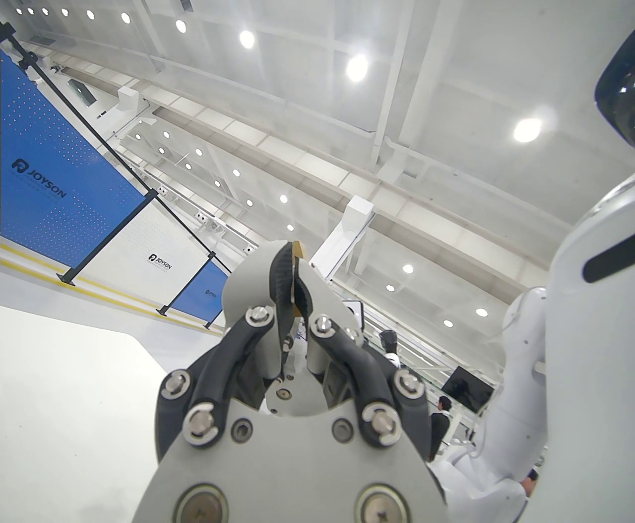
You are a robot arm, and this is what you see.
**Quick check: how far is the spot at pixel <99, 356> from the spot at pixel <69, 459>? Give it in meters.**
0.265 m or so.

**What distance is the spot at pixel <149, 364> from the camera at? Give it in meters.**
Looks like 0.591 m.

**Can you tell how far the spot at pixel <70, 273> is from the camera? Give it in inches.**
Approximately 79.2 in.

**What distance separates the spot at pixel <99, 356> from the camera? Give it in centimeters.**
Maybe 47.0 cm.

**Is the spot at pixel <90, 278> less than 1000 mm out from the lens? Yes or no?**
No

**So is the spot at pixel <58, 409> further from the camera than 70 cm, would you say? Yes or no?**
No

